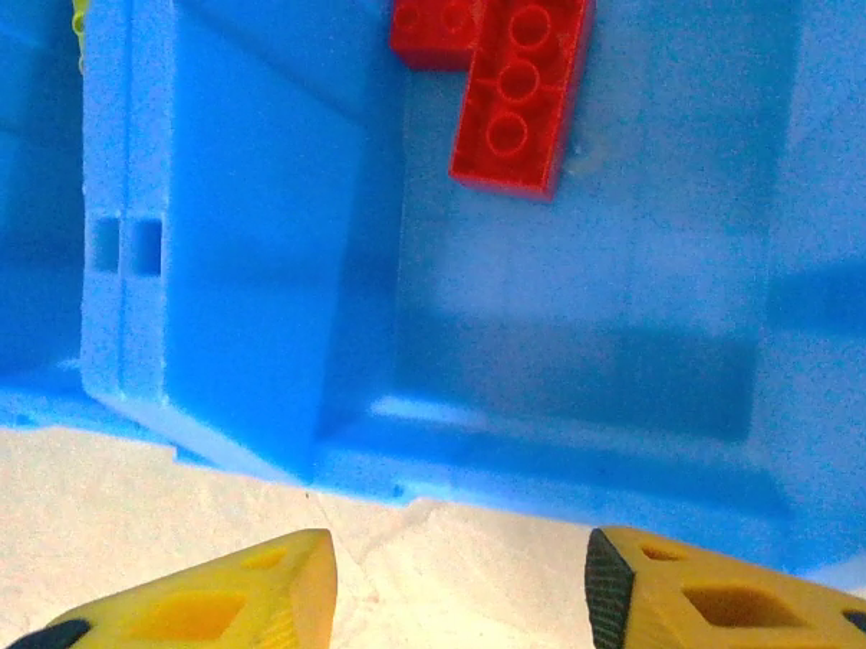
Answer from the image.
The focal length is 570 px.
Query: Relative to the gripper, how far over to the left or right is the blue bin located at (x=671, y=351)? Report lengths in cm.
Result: right: 7.1 cm
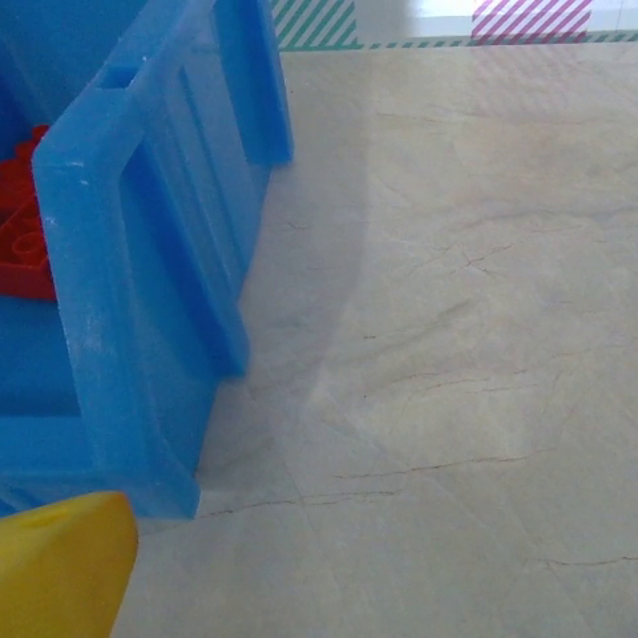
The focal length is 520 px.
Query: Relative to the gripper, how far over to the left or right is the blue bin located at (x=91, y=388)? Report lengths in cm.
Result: left: 6.8 cm
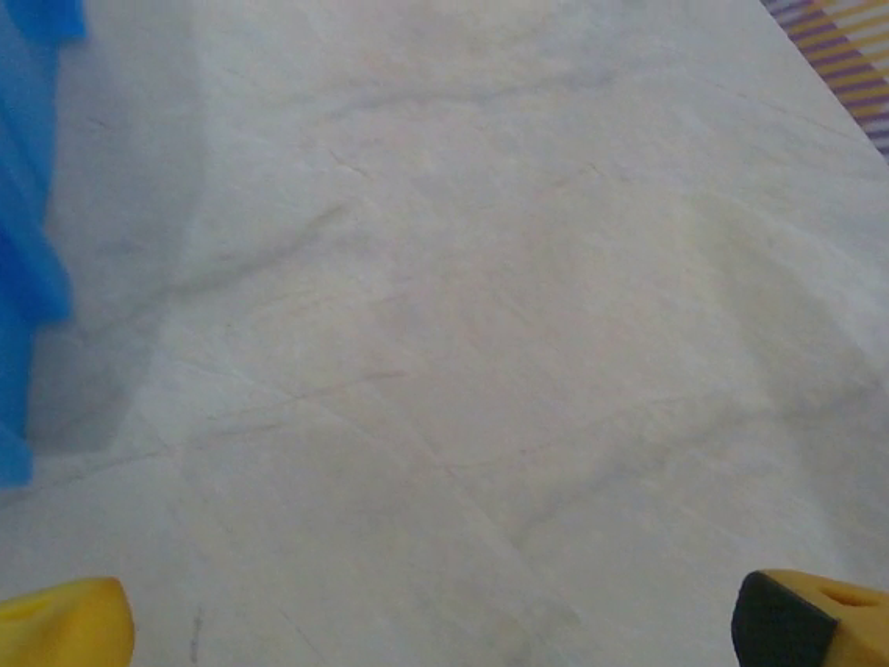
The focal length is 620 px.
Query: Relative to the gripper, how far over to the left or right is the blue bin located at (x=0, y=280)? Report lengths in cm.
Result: left: 11.4 cm
